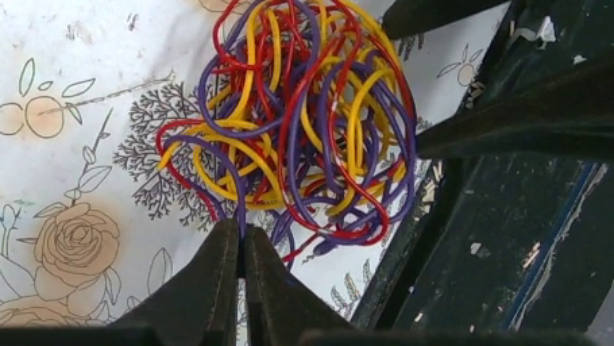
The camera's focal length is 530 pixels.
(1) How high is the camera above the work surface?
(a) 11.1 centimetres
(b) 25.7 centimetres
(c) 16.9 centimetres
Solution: c
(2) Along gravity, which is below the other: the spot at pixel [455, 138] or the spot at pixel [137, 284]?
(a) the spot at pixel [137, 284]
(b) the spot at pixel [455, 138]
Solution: a
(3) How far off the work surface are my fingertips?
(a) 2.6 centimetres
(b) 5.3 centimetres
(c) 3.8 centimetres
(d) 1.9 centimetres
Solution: c
